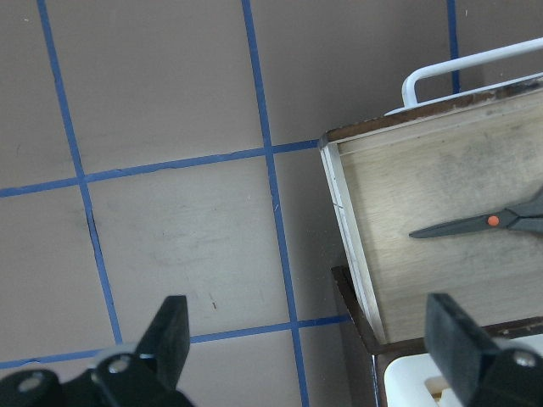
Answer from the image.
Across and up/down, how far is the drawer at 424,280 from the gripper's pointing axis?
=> Right 5.1 in / down 3.4 in.
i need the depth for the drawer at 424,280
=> 15.5 in.
